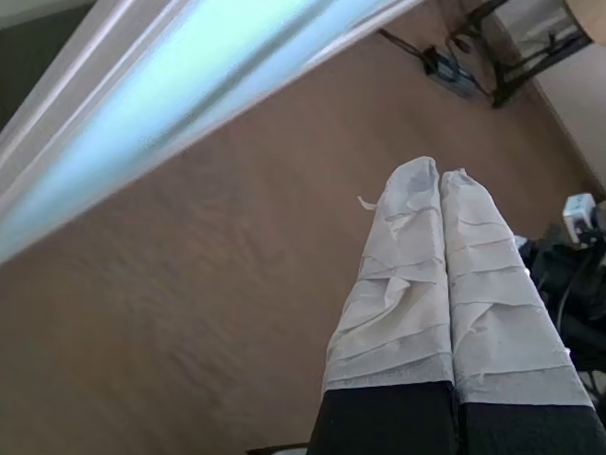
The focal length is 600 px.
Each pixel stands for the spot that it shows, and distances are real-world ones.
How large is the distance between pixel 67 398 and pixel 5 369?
0.10 m

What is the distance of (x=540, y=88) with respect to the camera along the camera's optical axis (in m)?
2.60

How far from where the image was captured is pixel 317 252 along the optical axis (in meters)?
1.41

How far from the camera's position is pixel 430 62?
6.761 ft

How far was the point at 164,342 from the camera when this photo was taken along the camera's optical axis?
1.09 m

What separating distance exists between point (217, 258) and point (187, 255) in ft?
0.21

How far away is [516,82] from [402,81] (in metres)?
0.73

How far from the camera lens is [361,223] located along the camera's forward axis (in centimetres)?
154.9

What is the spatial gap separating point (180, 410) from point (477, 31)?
200.2cm

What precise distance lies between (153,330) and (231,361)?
0.16 m

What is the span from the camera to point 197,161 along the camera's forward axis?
1.28 m

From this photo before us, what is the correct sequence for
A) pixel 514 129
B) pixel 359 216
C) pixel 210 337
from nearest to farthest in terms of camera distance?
1. pixel 210 337
2. pixel 359 216
3. pixel 514 129

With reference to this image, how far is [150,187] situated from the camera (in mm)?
1188

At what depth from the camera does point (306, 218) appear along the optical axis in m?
1.42

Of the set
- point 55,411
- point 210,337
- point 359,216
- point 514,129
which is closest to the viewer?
point 55,411

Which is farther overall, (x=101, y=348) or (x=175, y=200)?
(x=175, y=200)

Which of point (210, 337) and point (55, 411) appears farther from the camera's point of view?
point (210, 337)

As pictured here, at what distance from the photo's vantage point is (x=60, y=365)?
97.8cm

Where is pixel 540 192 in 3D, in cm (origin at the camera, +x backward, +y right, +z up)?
(-230.1, 94.1, 14.0)

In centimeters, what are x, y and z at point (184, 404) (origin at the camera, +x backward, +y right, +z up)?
(-107.5, -20.1, -30.3)

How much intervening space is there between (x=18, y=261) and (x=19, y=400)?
0.21m

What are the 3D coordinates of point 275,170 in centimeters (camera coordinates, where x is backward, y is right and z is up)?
(-141.9, -6.2, 13.5)

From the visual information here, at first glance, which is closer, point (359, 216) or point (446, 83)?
point (359, 216)
